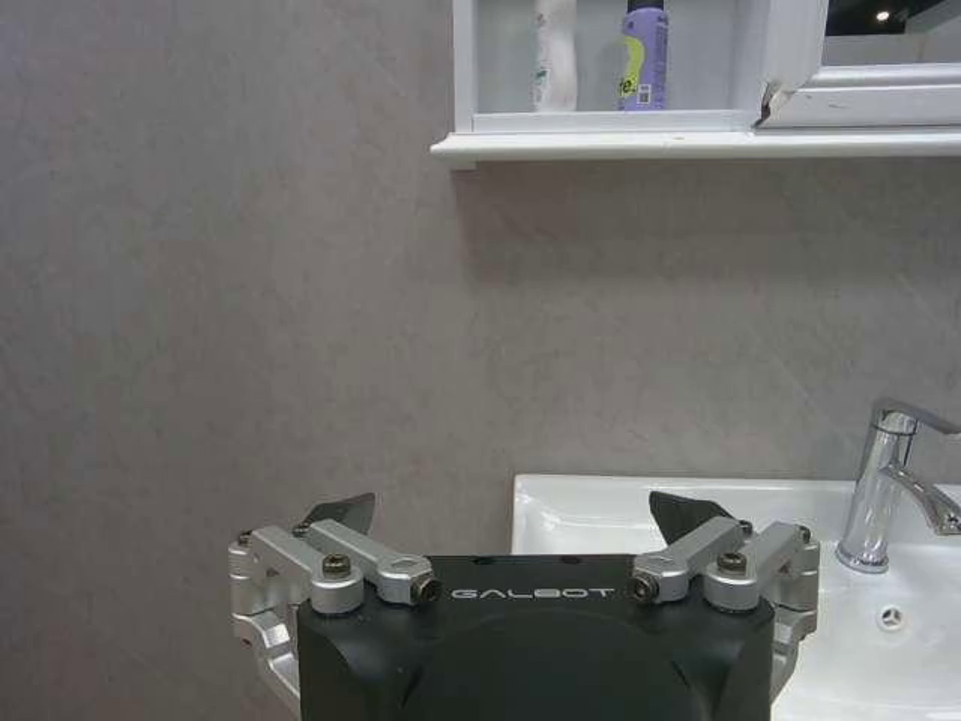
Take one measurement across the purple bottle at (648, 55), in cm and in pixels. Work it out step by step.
Physical size ≈ 3.7 cm
Edge pixels: (626, 55), (665, 56)
Apparent size = √((665 − 626)² + (56 − 55)²) = 39 px
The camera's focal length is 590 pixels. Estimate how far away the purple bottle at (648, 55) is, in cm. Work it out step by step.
Distance = focal length × physical size ÷ apparent size = 590 × 3.7 ÷ 39 = 56.0 cm
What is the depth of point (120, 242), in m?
0.720
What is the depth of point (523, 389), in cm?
72.1
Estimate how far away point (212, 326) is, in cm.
73.6
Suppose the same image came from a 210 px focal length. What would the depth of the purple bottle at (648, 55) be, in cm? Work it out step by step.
Distance = focal length × physical size ÷ apparent size = 210 × 3.7 ÷ 39 = 19.9 cm
